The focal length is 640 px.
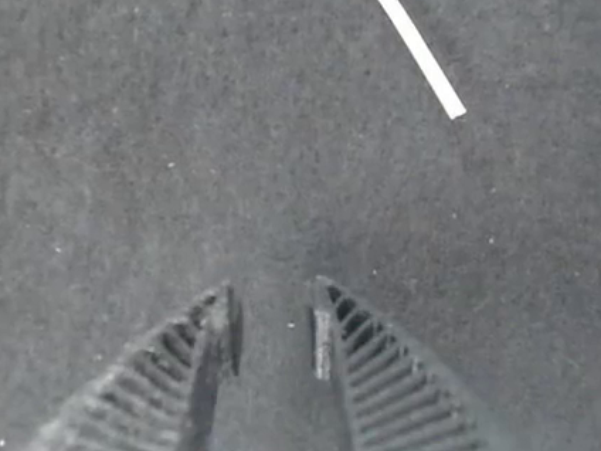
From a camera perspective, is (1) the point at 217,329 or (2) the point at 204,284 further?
(2) the point at 204,284

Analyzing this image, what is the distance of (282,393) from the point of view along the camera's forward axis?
155 millimetres

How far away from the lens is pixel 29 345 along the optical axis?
15.2 cm

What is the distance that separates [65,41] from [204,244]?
0.059 m

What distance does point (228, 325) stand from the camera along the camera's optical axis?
120 mm

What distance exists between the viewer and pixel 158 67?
6.09 inches

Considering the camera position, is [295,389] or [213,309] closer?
[213,309]

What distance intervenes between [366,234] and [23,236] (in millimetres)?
82

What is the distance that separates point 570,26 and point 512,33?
0.58 inches

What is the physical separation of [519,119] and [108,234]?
10.4cm

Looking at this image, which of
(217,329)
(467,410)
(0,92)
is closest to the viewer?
(467,410)

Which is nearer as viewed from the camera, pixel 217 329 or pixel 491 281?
pixel 217 329

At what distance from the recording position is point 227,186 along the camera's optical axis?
0.155 m

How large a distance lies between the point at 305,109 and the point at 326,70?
11 millimetres

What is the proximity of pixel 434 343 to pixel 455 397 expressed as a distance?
0.202ft

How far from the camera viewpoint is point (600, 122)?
160 millimetres

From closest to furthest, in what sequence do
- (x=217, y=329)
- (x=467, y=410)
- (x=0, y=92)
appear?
1. (x=467, y=410)
2. (x=217, y=329)
3. (x=0, y=92)

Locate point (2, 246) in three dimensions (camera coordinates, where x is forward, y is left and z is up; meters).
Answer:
(0.152, 0.071, -0.005)

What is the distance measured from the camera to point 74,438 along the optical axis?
0.089 metres

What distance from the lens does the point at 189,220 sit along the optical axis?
0.507ft

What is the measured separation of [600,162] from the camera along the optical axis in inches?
6.28

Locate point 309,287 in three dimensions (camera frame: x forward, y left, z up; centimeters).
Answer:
(15.6, -0.2, -1.5)

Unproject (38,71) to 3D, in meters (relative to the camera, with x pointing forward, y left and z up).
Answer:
(0.153, 0.063, 0.037)
